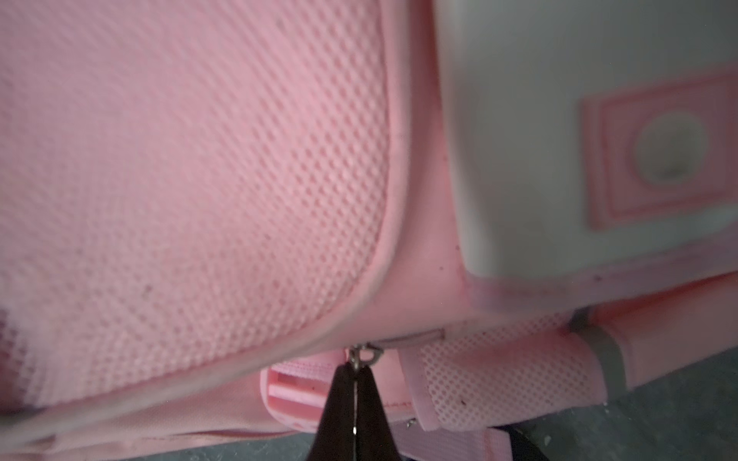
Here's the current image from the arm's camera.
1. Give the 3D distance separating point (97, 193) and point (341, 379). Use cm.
7.4
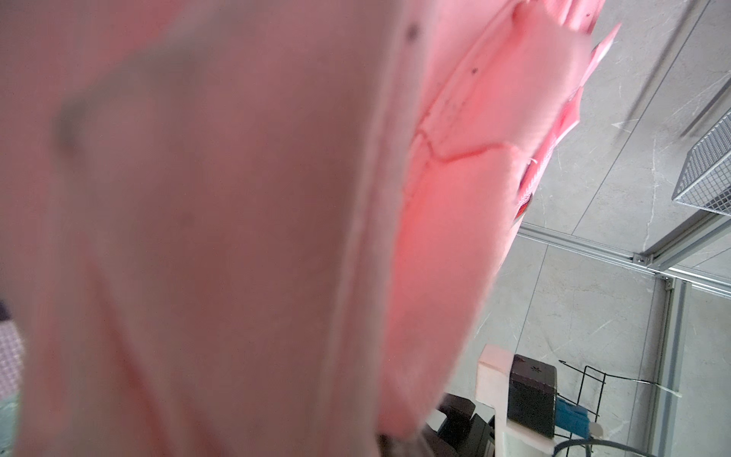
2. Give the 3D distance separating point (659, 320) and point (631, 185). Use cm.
38.4
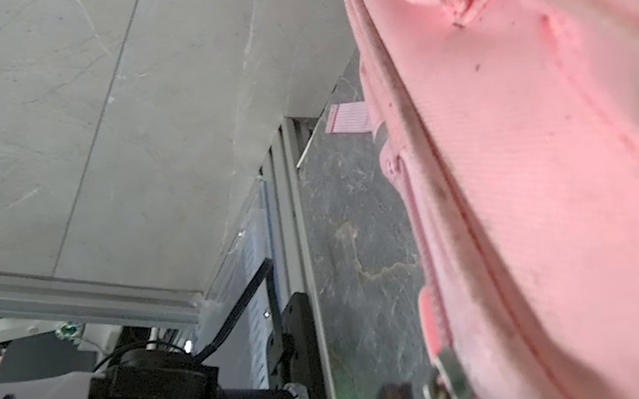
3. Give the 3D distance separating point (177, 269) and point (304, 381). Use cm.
35.0
